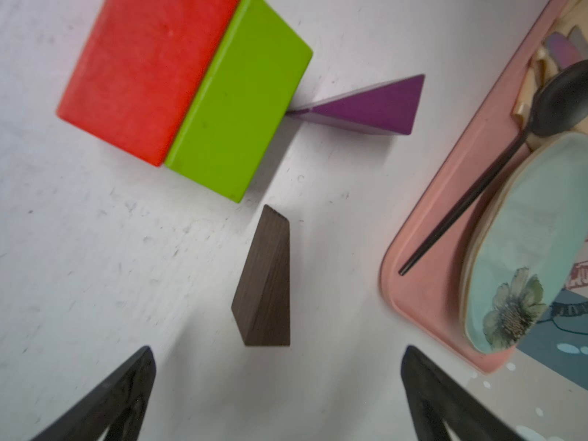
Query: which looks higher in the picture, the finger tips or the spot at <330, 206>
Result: The spot at <330, 206>.
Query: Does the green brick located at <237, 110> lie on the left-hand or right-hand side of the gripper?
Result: Left.
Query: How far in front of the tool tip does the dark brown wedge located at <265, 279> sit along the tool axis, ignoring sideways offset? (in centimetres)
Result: Around 2.6 cm.
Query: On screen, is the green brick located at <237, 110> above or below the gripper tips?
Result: Above.
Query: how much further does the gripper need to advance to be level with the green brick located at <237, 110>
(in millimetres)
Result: Around 30 mm.
